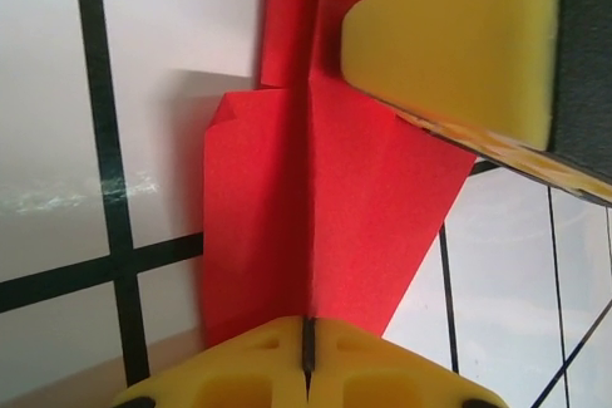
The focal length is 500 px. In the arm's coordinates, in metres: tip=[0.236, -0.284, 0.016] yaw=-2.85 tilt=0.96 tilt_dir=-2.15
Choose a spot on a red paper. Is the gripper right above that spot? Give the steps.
Red paper: at (330, 193)
Going straight down, the gripper lands at: (276, 335)
Error right in the image ≈ 0.007 m
Error up in the image ≈ 0.028 m
Image right, in the arm's axes = (cos(yaw), sin(yaw)) = (cos(-2.85), sin(-2.85)) = (-0.958, -0.287)
Image up, in the arm's axes = (-sin(yaw), cos(yaw)) = (0.287, -0.958)
Move = error right × image right + error up × image up = 0.007 × (-0.958, -0.287) + 0.028 × (0.287, -0.958) = (0.001, -0.029) m
New position = tip + move = (0.236, -0.284) + (0.001, -0.029) = (0.237, -0.313) m
Distance to move = √(0.001² + (-0.029)²) = 0.029 m
Lined up (within 0.02 m)? 0.029 ≥ 0.02, so no
